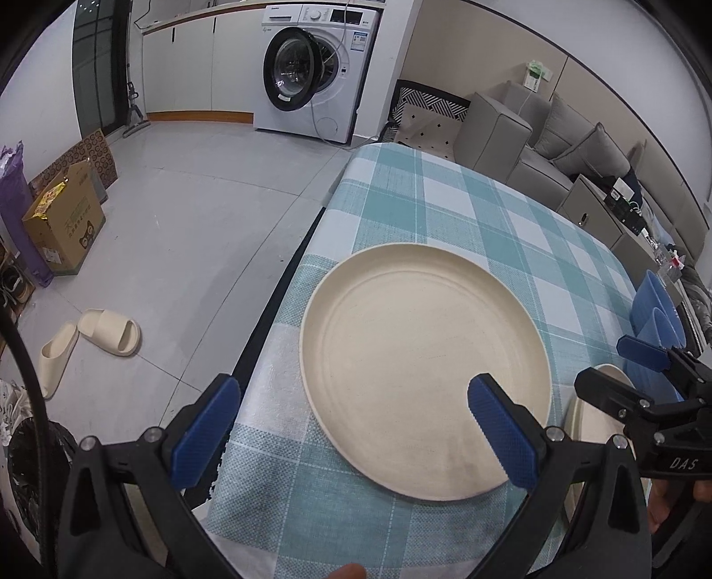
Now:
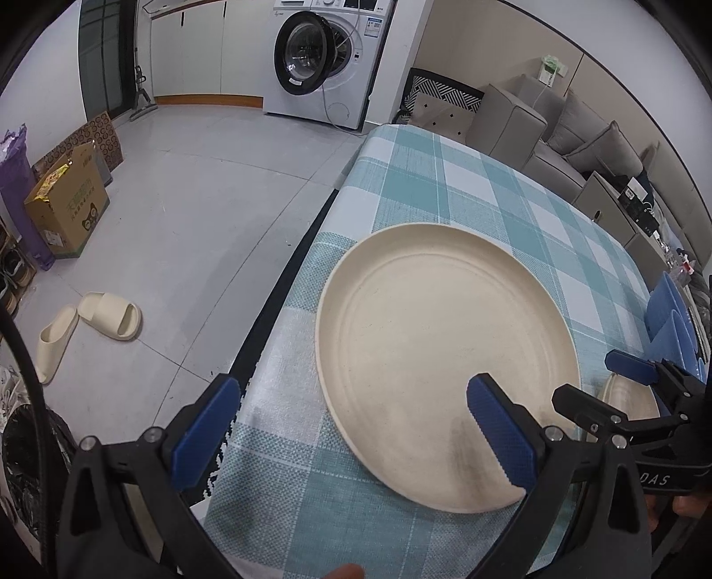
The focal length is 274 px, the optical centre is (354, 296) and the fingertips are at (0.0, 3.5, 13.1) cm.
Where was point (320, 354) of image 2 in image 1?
[304, 363]
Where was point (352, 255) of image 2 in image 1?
[332, 275]
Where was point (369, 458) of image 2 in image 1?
[350, 453]
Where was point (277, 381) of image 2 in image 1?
[268, 387]
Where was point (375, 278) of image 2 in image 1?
[354, 295]
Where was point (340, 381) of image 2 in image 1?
[323, 386]
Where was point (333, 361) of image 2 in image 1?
[316, 369]
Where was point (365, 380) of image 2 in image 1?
[346, 384]
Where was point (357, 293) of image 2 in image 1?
[338, 308]
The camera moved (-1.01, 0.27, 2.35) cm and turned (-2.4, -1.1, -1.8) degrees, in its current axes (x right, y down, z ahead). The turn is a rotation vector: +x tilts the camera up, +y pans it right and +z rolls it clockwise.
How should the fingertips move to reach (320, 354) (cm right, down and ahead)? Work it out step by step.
In image 1: (304, 363)
Lens distortion: too large to triangulate
Depth: about 12.6 cm
Right of the camera = (x - centre x) * depth / focal length = (320 - 354) * 12.6 / 274 = -1.6 cm
Down from the camera = (y - centre y) * depth / focal length = (354 - 296) * 12.6 / 274 = 2.7 cm
From the fingertips = (right, down, depth) - fingertips = (-1.6, 2.7, 12.6) - (0.0, 3.5, 13.1) = (-1.6, -0.8, -0.5) cm
Between the fingers? yes
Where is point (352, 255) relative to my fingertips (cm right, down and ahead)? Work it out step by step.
In image 1: (332, 275)
Lens distortion: small
Without the rotation = (332, 275) rotated by (2.4, 1.1, 1.8) degrees = (338, 263)
Disparity in x = 338 - 352 = -14 px
Pixels from centre = 338 - 354 = -16 px
Depth = (focal length * move right - pixels from centre * move ahead) / disparity = (274 * (-1.01) - (-16) * 2.35) / (-14) = (-276.74 - (-37.6)) / (-14) = -239.14 / (-14) = 17.1 cm
Right of the camera = (x - centre x) * depth / focal length = (352 - 354) * 17.1 / 274 = -0.1 cm
Down from the camera = (y - centre y) * depth / focal length = (255 - 296) * 17.1 / 274 = -2.6 cm
From the fingertips = (right, down, depth) - fingertips = (-0.1, -2.6, 17.1) - (0.0, 3.5, 13.1) = (-0.1, -6.1, 4.0) cm
Between the fingers? no
